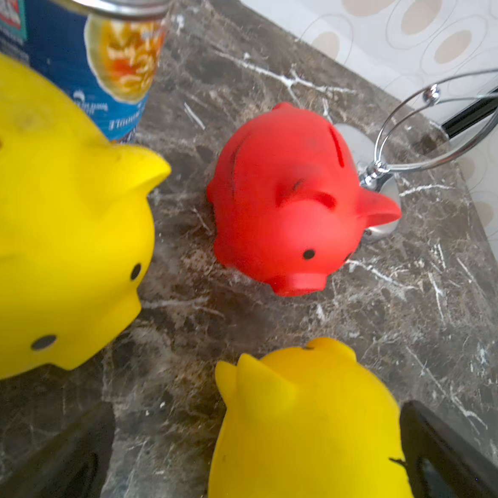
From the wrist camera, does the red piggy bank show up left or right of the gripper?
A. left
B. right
B
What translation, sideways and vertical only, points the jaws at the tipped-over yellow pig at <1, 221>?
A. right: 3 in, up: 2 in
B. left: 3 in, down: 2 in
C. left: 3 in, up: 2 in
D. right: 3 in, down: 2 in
C
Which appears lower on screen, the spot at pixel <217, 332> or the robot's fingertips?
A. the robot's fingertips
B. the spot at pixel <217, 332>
A
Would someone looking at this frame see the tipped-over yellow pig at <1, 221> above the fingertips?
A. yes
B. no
A
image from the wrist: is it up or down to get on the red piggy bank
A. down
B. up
B
